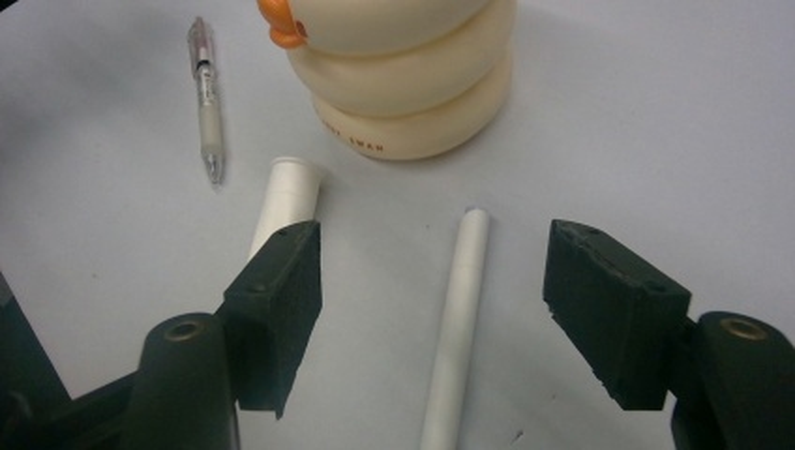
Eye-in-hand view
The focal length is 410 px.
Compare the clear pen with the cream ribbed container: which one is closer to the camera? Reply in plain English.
The cream ribbed container is the nearer one.
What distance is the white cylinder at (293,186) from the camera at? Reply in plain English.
Roughly 0.186 meters from the viewpoint.
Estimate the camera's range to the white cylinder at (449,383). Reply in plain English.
Maybe 0.154 meters.
